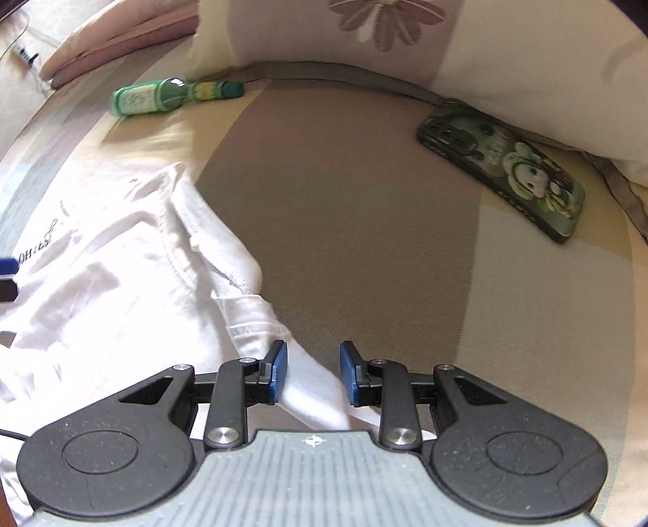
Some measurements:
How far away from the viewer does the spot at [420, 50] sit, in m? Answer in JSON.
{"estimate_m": 0.189}
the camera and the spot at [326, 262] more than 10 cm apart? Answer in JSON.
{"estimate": true}
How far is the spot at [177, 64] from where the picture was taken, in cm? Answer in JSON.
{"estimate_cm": 41.1}
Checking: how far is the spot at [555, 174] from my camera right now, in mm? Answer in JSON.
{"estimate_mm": 193}
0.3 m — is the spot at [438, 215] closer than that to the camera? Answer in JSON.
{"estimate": true}
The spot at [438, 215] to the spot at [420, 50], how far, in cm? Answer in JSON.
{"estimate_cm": 14.7}
